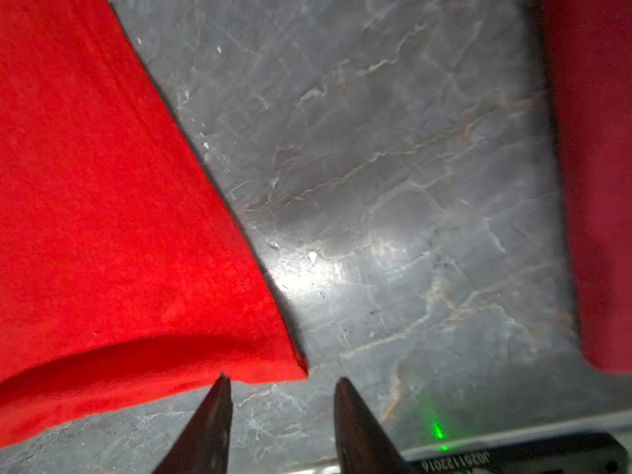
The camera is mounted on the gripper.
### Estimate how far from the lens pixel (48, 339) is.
16.7 centimeters.

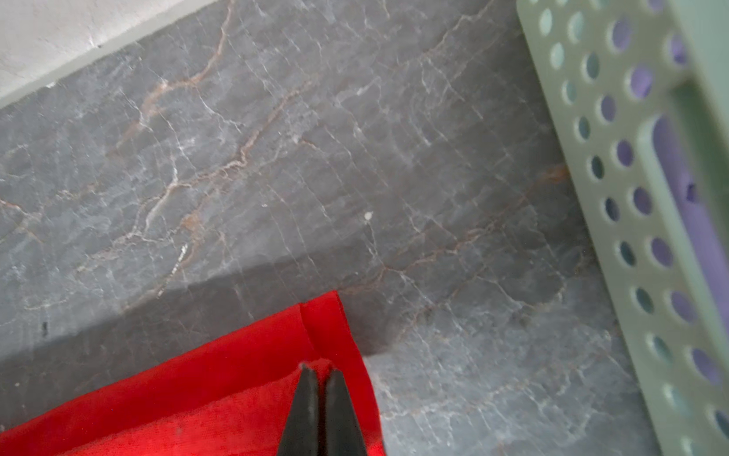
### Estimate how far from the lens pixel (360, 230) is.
15.2 centimeters.

